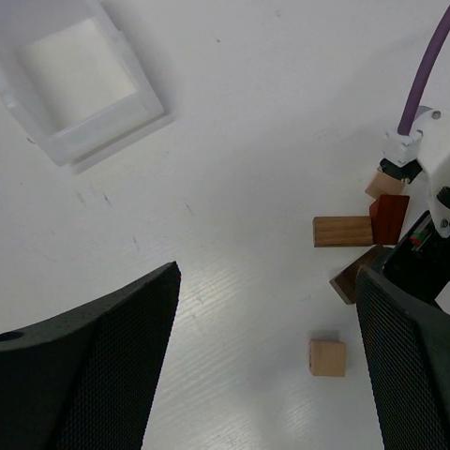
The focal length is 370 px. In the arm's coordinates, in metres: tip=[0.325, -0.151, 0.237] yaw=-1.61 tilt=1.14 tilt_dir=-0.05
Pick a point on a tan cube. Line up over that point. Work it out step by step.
Tan cube: pixel (328, 353)
Where the gripper would land: (267, 302)
Gap right in the picture ≈ 0.056 m
Gap up in the picture ≈ -0.047 m
Picture right, in the arm's axes = (cos(yaw), sin(yaw)) = (cos(-1.61), sin(-1.61)) = (-0.039, -0.999)
Picture up, in the arm's axes = (-sin(yaw), cos(yaw)) = (0.999, -0.039)
Move = gap right × picture right + gap up × picture up = 0.056 × (-0.039, -0.999) + (-0.047) × (0.999, -0.039) = (-0.049, -0.054) m
New position = tip + move = (0.325, -0.151) + (-0.049, -0.054) = (0.276, -0.205) m
Distance to move = √((-0.049)² + (-0.054)²) = 0.073 m
Lined up already (within 0.02 m)? 0.073 ≥ 0.02, so no
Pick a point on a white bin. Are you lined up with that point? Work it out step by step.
White bin: pixel (66, 72)
Where the gripper would land: (267, 302)
Gap right in the picture ≈ -0.235 m
Gap up in the picture ≈ 0.251 m
Picture right, in the arm's axes = (cos(yaw), sin(yaw)) = (cos(-1.61), sin(-1.61)) = (-0.039, -0.999)
Picture up, in the arm's axes = (-sin(yaw), cos(yaw)) = (0.999, -0.039)
Move = gap right × picture right + gap up × picture up = -0.235 × (-0.039, -0.999) + 0.251 × (0.999, -0.039) = (0.260, 0.225) m
New position = tip + move = (0.325, -0.151) + (0.260, 0.225) = (0.585, 0.074) m
Distance to move = √(0.260² + 0.225²) = 0.344 m
Lined up (within 0.02 m)? 0.344 ≥ 0.02, so no
